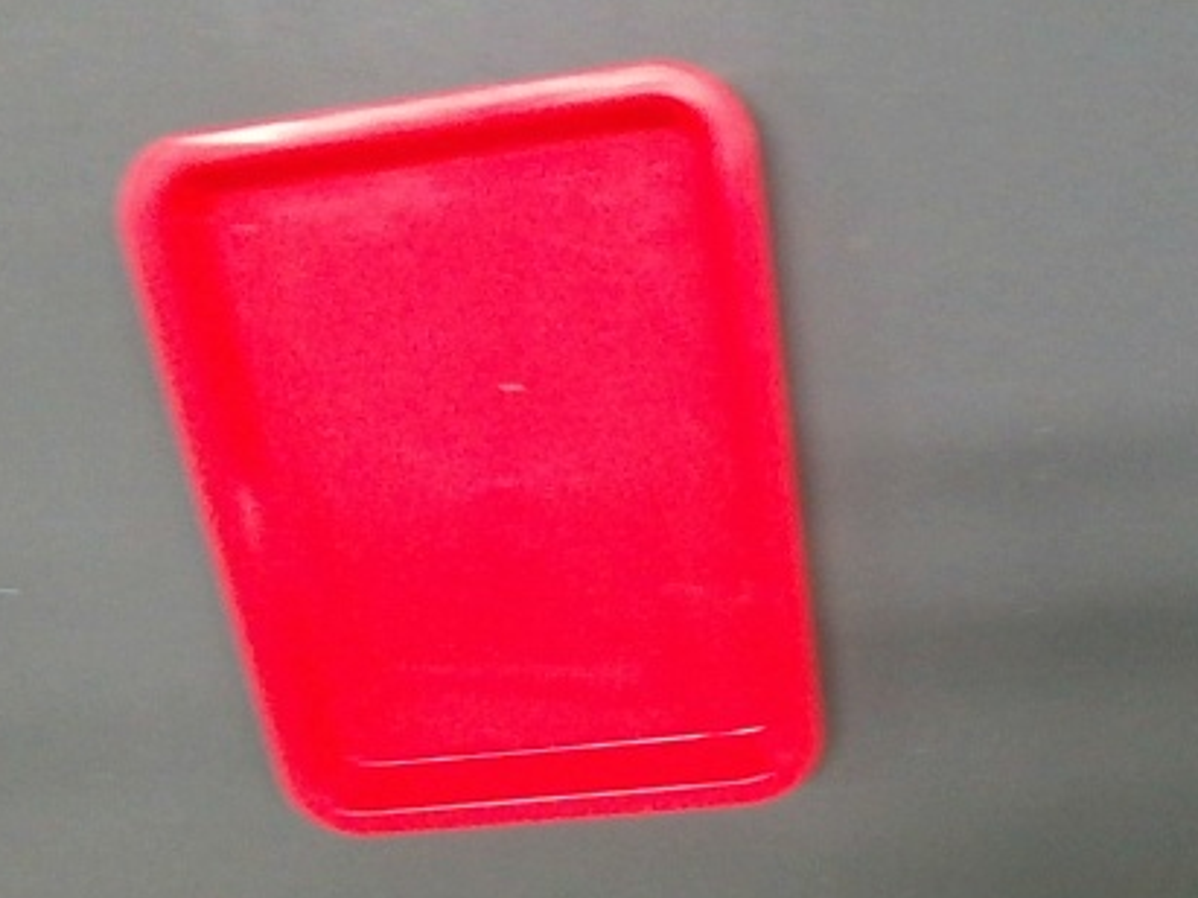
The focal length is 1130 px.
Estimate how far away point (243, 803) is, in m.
0.598
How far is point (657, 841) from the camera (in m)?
0.588
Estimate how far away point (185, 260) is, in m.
0.488
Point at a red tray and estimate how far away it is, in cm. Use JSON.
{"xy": [467, 345], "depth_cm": 50.7}
